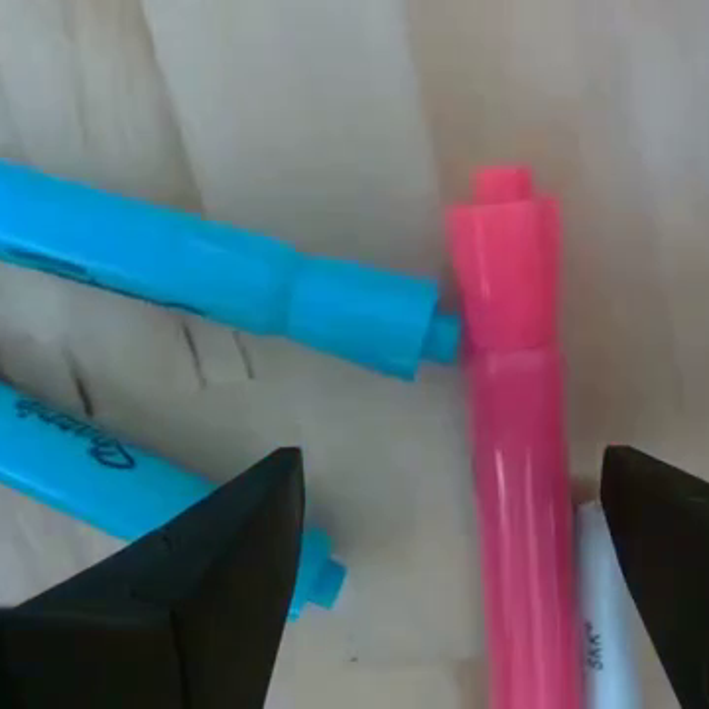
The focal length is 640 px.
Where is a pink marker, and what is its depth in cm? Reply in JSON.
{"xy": [518, 394], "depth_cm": 10.7}
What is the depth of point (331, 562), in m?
0.126
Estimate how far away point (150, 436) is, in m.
0.133
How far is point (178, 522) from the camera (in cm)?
7.8
